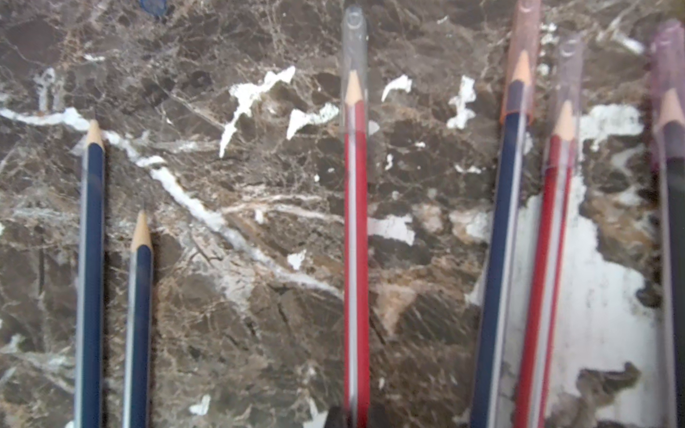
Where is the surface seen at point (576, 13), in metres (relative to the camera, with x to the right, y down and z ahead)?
(0.086, -0.068, 0.130)

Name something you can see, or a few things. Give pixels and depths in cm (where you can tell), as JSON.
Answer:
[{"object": "marble bench", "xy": [233, 334], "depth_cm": 11.7}, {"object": "clear cap", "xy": [354, 48]}, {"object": "red pencil", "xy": [356, 234], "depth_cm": 11.1}]

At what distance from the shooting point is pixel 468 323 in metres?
0.106

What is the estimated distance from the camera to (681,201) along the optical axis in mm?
99

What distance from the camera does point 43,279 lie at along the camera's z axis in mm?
136

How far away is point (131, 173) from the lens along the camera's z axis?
5.61 inches

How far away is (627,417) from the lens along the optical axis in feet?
0.304

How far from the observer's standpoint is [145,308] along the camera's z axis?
0.396ft

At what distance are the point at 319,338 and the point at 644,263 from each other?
0.100 metres

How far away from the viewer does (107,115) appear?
153 mm

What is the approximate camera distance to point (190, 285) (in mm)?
125

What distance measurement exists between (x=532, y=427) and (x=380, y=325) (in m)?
0.048

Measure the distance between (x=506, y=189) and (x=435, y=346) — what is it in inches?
1.98

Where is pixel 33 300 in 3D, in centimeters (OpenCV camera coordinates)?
(-11.5, 3.0, 13.4)

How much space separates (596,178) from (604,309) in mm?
39

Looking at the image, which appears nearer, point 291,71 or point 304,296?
point 304,296

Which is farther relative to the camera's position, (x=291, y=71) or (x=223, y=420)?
(x=291, y=71)

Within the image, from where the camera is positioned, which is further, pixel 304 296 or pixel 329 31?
pixel 329 31
